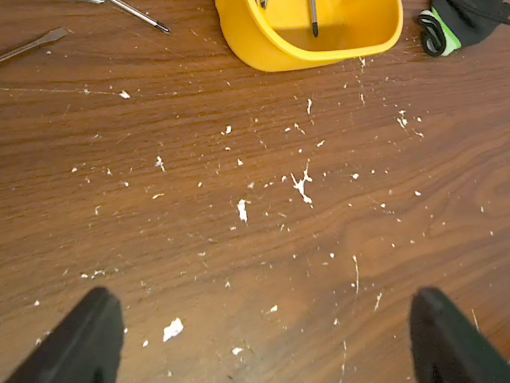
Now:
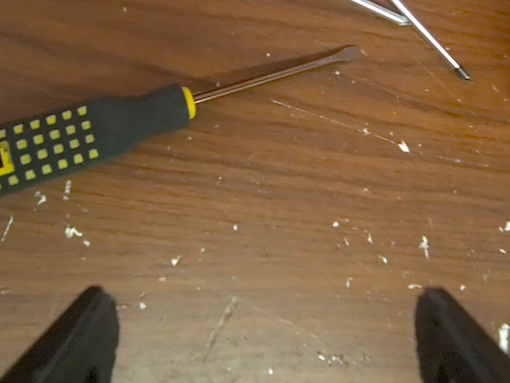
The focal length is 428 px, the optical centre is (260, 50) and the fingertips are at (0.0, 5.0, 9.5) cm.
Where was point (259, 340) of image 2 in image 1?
[19, 282]
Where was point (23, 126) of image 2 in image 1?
out of view
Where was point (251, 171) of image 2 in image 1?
out of view
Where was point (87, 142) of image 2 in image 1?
out of view
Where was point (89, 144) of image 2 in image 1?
out of view
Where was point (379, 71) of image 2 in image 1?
[88, 42]
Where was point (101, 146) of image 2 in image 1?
out of view
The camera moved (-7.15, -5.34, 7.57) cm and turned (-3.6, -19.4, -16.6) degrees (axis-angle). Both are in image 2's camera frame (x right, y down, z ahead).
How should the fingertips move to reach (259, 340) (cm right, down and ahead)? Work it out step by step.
In image 1: (19, 282)
Lens distortion: small
With the camera's turn undone = (19, 282) rotated by (3.6, 19.4, 16.6) degrees = (145, 174)
Shift in y = 174 − 340 = -166 px
Pixels from centre = 174 − 50 = 124 px
Depth = (focal length × move down − pixels from centre × move ahead) ÷ shift = (428 × (-5.34) − 124 × 7.57) ÷ (-166) = (-2285.52 − 938.68) ÷ (-166) = -3224.2 ÷ (-166) = 19.4 cm
Right of the camera ≈ -0.1 cm
Down from the camera ≈ 12.2 cm
From the fingertips = (right, down, depth) − fingertips = (-0.1, 12.2, 19.4) − (0.0, 5.0, 9.5) = (-0.1, 7.2, 9.9) cm
Is that point where the fingertips would close? no
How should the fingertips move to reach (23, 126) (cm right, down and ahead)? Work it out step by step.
In image 1: out of view, so can't triangulate
Estimated depth ≈ 15.9 cm
Right of the camera ≈ -8.8 cm
Down from the camera ≈ 2.6 cm
From the fingertips = (right, down, depth) − fingertips = (-8.8, 2.6, 15.9) − (0.0, 5.0, 9.5) = (-8.8, -2.4, 6.4) cm
Is that point where the fingertips would close? no
